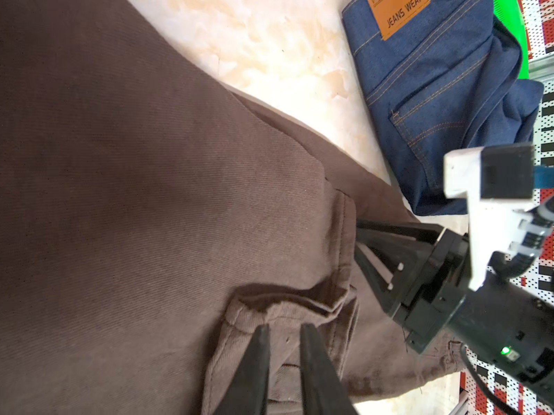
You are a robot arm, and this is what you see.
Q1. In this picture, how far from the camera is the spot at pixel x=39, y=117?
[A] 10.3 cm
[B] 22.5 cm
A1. A

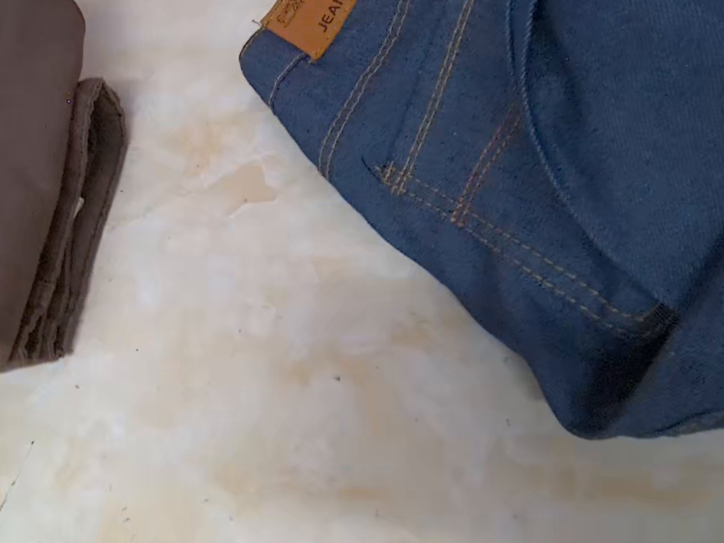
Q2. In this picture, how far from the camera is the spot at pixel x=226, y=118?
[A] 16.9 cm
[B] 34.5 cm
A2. B

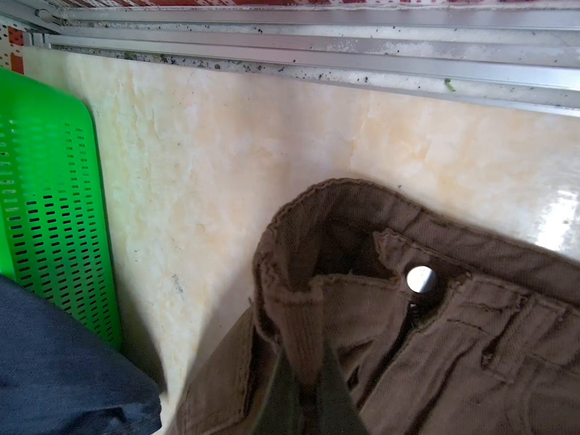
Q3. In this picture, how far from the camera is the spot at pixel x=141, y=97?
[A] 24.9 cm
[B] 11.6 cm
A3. A

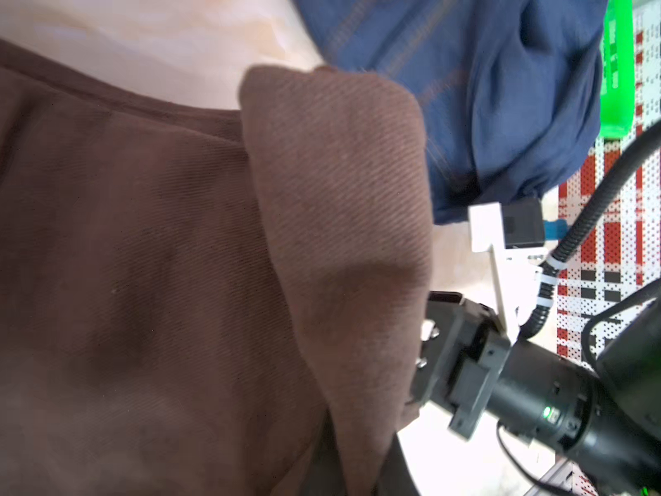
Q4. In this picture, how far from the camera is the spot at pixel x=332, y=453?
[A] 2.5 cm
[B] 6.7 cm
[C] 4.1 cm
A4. B

